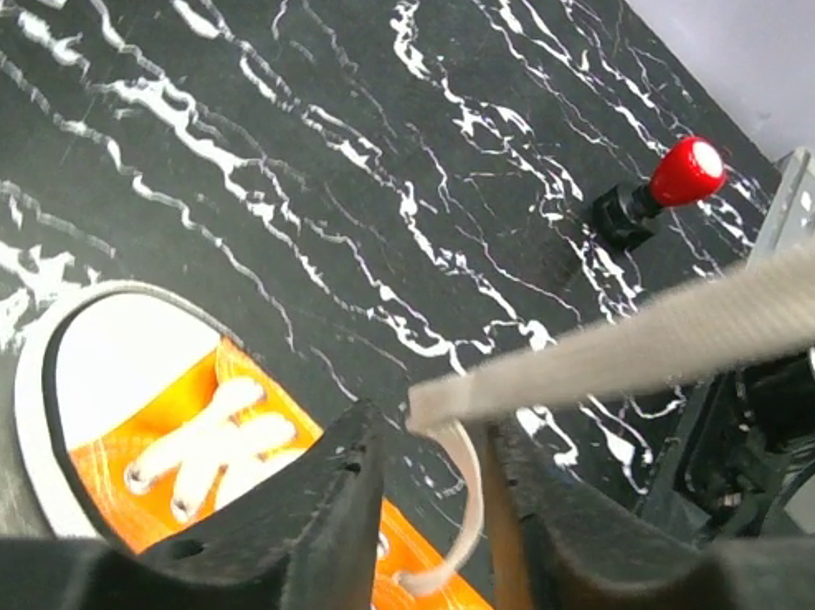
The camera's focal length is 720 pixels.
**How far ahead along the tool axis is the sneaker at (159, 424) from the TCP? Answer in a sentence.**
Measured along the approach axis, the fingertips are short of the sneaker at (159, 424) by 1.7 inches.

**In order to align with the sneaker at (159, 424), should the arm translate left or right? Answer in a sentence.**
In this image, the sneaker at (159, 424) sits on the gripper's left.

